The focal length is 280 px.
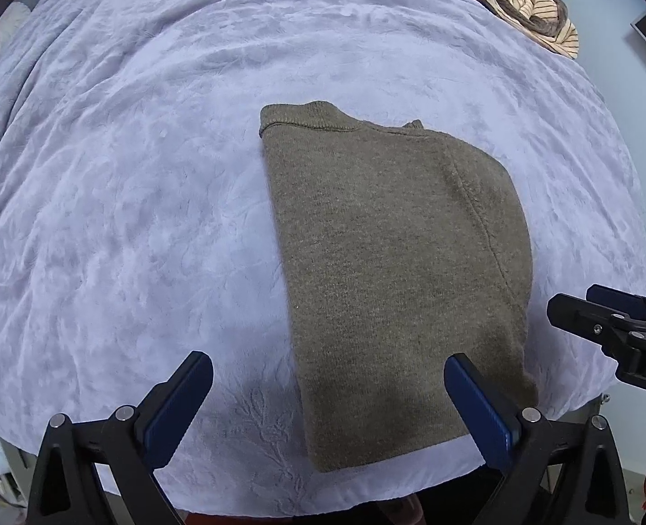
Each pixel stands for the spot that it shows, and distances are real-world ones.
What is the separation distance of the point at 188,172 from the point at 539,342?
1.321 feet

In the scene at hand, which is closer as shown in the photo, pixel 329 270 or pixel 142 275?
pixel 329 270

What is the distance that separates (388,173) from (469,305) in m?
0.125

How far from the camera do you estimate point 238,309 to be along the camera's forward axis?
22.0cm

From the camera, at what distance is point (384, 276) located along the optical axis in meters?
0.187

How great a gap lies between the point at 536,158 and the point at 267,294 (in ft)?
1.298

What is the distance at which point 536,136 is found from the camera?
301mm

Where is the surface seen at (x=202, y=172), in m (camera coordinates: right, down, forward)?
(-0.117, -0.089, 0.246)

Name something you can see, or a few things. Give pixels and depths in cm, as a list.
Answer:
- folded olive knit sweater (397, 273): 18.9 cm
- plush lavender blanket (122, 237): 22.4 cm

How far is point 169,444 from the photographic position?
6.2cm

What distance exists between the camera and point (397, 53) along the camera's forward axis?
298mm

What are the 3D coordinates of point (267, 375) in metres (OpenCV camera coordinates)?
(-0.045, 0.091, 0.209)

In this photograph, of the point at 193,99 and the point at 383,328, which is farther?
the point at 193,99

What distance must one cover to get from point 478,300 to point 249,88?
1.060 ft

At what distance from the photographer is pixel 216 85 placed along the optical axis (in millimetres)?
269

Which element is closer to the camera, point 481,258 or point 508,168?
point 481,258

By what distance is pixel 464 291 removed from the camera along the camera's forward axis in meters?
0.194

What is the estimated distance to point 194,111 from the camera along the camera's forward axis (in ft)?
0.850
